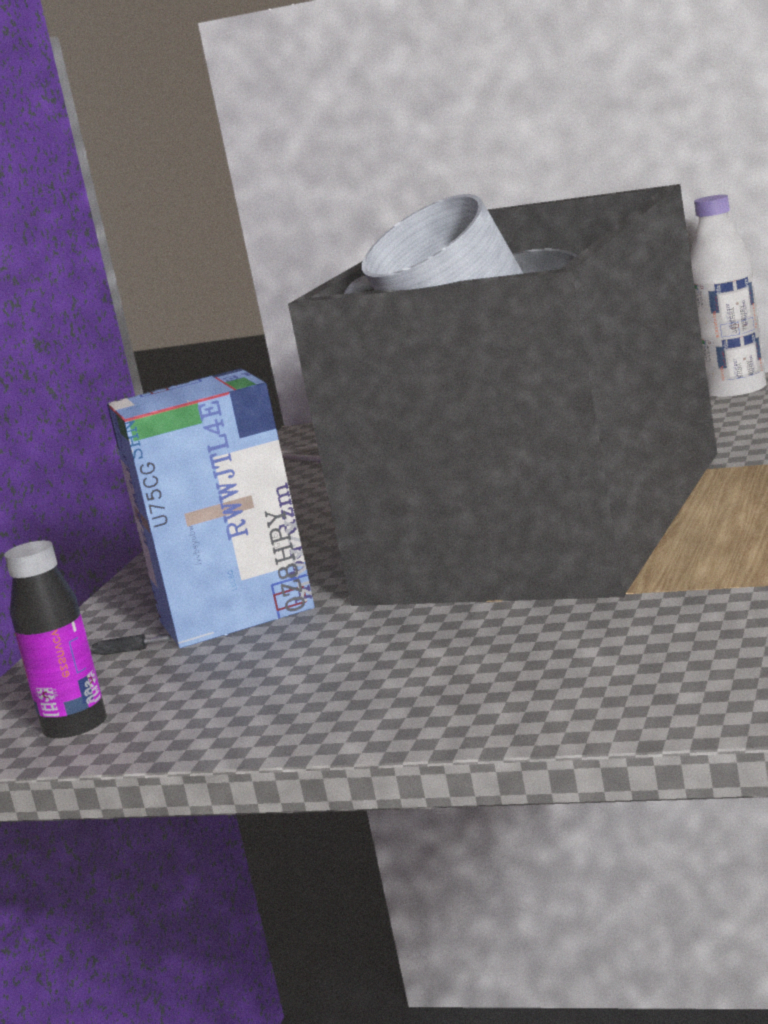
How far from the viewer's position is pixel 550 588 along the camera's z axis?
1.159 metres

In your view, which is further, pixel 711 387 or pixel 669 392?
pixel 711 387

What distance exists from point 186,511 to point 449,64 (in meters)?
0.640

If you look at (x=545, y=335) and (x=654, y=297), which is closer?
(x=545, y=335)

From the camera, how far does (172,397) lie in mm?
1194

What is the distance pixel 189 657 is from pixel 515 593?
0.747ft

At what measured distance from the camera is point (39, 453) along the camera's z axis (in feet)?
5.308

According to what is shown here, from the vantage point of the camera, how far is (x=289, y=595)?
1.225m

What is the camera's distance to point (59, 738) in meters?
1.095

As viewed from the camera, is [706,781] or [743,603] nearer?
[706,781]

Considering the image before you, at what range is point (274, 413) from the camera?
16.262ft

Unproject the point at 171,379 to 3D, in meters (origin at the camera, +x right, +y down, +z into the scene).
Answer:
(-0.699, -0.436, 5.690)

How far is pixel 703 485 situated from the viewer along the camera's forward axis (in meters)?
1.327

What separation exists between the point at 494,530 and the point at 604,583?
0.267 ft

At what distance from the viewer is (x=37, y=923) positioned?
5.063 ft

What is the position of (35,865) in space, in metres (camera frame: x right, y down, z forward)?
(-0.312, 0.317, 1.548)

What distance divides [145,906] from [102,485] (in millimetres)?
425
